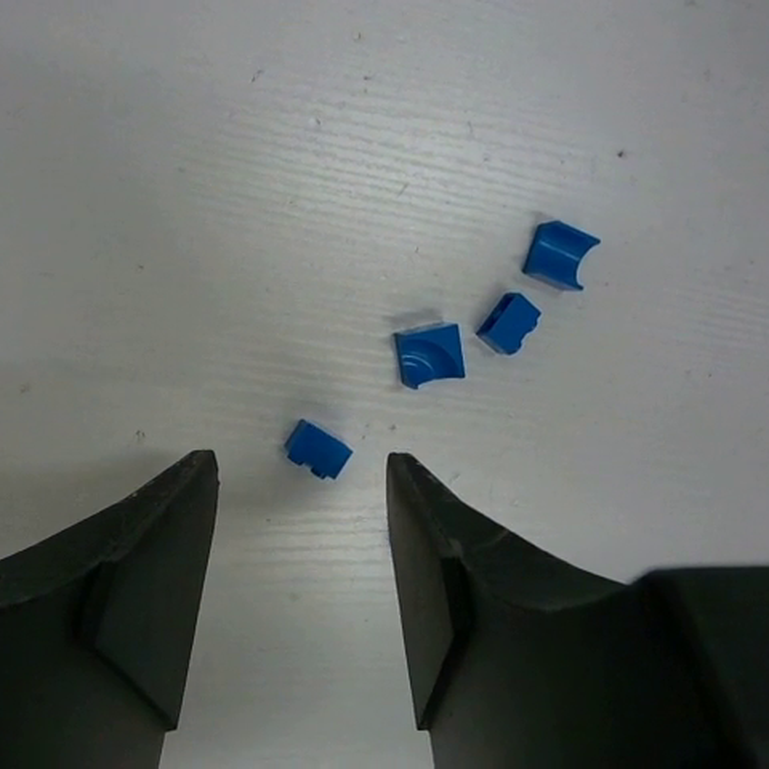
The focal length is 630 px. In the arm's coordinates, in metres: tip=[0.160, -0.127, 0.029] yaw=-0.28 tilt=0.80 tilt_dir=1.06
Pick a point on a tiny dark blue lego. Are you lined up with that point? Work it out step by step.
Tiny dark blue lego: pixel (559, 247)
Going straight down, the gripper lands at: (294, 443)
Gap right in the image ≈ 0.079 m
Gap up in the image ≈ 0.054 m
Image right, in the arm's axes = (cos(yaw), sin(yaw)) = (cos(-0.28), sin(-0.28)) = (0.961, -0.276)
Image up, in the arm's axes = (-sin(yaw), cos(yaw)) = (0.276, 0.961)
Move = gap right × image right + gap up × image up = 0.079 × (0.961, -0.276) + 0.054 × (0.276, 0.961) = (0.091, 0.030) m
Target = tip + move = (0.160, -0.127) + (0.091, 0.030) = (0.251, -0.097) m
Length of the move = √(0.091² + 0.030²) = 0.096 m
Lined up (within 0.02 m)? 0.096 ≥ 0.02, so no
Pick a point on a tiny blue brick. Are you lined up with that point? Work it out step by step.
Tiny blue brick: pixel (513, 319)
Going straight down, the gripper lands at: (294, 443)
Gap right in the image ≈ 0.063 m
Gap up in the image ≈ 0.034 m
Image right, in the arm's axes = (cos(yaw), sin(yaw)) = (cos(-0.28), sin(-0.28)) = (0.961, -0.276)
Image up, in the arm's axes = (-sin(yaw), cos(yaw)) = (0.276, 0.961)
Move = gap right × image right + gap up × image up = 0.063 × (0.961, -0.276) + 0.034 × (0.276, 0.961) = (0.070, 0.015) m
Target = tip + move = (0.160, -0.127) + (0.070, 0.015) = (0.230, -0.112) m
Length of the move = √(0.070² + 0.015²) = 0.072 m
Lined up (within 0.02 m)? 0.072 ≥ 0.02, so no
